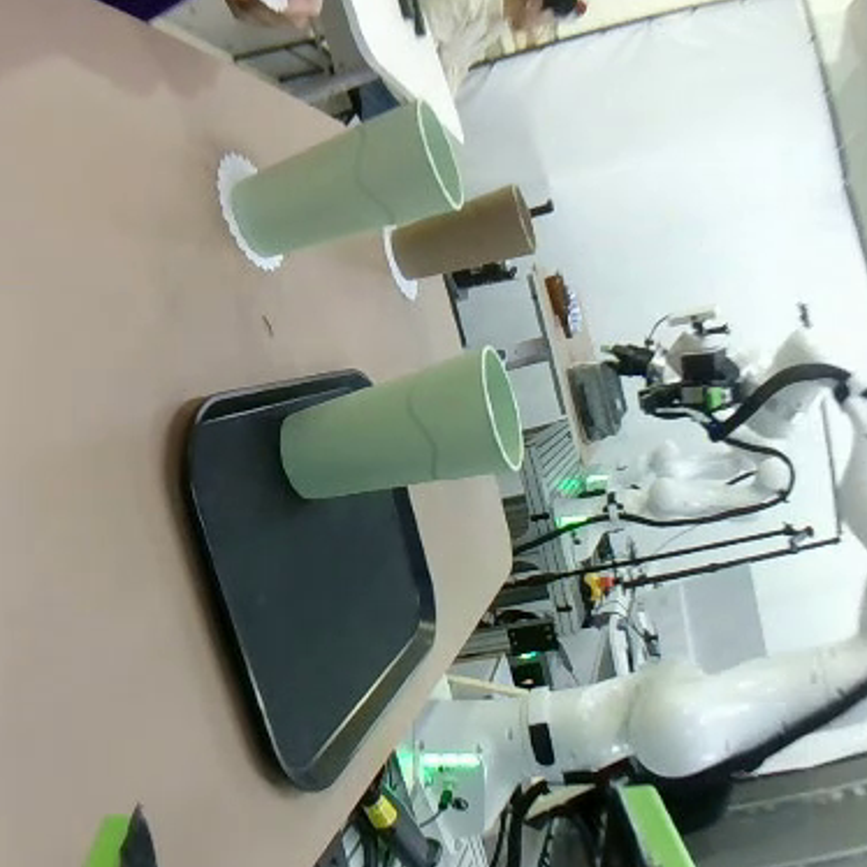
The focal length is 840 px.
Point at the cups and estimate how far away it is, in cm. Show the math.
Location: (404, 425)
Endpoints: (281, 443), (517, 407)
Span in the image = √((517 − 281)² + (443 − 407)²) = 239 px
Physical span ≈ 17.0 cm
Distance from the camera = focal length × physical span ÷ span in the image = 840 × 17.0 ÷ 239 = 59.7 cm
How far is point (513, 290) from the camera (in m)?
3.284
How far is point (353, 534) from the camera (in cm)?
67.9
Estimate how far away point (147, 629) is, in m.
0.424
